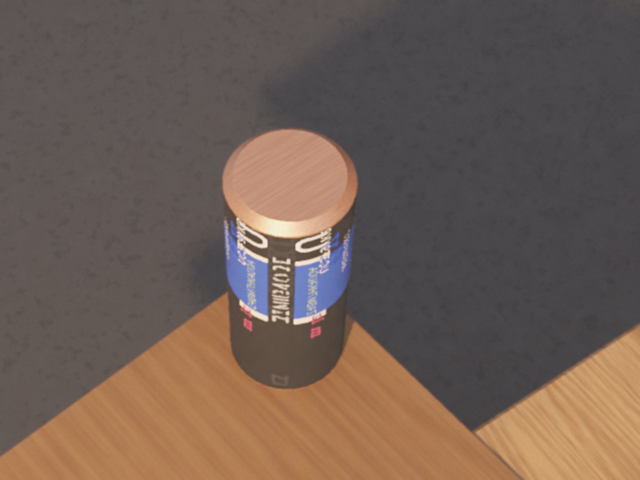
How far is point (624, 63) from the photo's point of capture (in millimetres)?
1725

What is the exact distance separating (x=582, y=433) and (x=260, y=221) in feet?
0.657

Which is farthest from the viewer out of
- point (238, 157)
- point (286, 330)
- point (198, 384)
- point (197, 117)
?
point (197, 117)

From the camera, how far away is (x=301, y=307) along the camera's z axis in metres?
0.581

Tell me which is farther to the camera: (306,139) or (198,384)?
(198,384)

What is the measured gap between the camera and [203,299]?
4.980 ft

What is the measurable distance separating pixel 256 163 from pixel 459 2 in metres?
1.269

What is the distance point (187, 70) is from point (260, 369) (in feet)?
3.634

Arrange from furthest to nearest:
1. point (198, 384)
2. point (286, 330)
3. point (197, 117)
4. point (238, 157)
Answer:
point (197, 117)
point (198, 384)
point (286, 330)
point (238, 157)

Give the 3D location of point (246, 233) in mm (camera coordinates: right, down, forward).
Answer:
(-29, -3, 545)

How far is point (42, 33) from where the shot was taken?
5.657ft

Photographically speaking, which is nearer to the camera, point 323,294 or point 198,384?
point 323,294

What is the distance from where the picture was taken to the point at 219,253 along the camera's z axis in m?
1.552

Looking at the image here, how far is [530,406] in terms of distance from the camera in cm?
64.7

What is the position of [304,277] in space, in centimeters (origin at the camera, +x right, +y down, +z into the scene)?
(-0.6, 1.5, 56.2)

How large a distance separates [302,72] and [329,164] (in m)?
1.163

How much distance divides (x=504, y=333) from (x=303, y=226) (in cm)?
99.6

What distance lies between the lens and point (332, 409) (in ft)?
2.103

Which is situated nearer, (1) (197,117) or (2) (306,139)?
(2) (306,139)

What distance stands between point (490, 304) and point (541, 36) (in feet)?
1.319

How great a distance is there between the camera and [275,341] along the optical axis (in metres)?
0.605

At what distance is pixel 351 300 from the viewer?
152.3 cm

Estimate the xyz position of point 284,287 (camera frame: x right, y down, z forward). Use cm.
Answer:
(-1.4, 1.9, 56.7)
